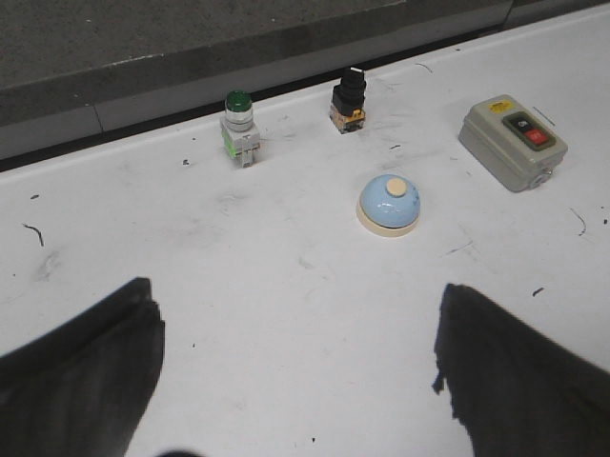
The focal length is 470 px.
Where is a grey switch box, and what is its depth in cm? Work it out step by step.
Location: (521, 152)
Edges: (471, 109), (549, 177)
Size in the image = sqrt((549 - 471)^2 + (177 - 109)^2) = 103 px
Actual size: about 10.9 cm
Distance = focal length * actual size / size in the image = 470 * 10.9 / 103 = 49.7 cm
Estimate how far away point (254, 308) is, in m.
0.404
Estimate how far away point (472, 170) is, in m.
0.523
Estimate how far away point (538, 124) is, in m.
0.498
